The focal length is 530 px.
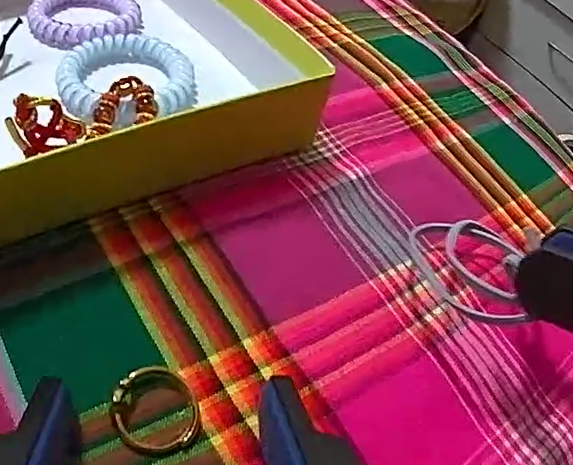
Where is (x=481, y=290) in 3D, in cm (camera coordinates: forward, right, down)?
(17.5, 6.9, 1.9)

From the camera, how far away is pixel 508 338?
0.166 meters

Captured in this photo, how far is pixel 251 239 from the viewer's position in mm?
161

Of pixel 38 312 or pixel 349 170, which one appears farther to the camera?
pixel 349 170

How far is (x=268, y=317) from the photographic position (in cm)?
14.6

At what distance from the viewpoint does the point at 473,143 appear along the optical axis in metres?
0.231

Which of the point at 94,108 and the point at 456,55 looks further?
the point at 456,55

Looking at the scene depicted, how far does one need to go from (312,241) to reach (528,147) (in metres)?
0.146

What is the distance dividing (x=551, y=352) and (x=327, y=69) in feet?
0.409

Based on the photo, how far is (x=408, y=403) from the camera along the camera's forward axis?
0.461 ft

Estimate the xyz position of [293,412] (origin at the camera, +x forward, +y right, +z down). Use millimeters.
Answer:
(104, 2, 37)

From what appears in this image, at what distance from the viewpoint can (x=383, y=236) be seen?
0.584 ft

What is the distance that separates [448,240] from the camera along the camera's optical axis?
0.187 m

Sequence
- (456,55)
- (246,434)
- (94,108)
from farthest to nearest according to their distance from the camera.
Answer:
(456,55) > (94,108) > (246,434)

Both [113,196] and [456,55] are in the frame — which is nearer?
[113,196]

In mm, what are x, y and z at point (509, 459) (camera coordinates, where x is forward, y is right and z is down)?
(137, 70, 65)

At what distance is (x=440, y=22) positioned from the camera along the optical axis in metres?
0.834

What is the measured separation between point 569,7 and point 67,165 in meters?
0.905

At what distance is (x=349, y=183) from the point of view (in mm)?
190

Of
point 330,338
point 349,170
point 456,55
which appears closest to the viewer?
point 330,338

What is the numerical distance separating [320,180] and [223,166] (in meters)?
0.036

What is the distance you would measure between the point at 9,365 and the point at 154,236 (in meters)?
0.057

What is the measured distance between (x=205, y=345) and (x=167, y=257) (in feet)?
0.097
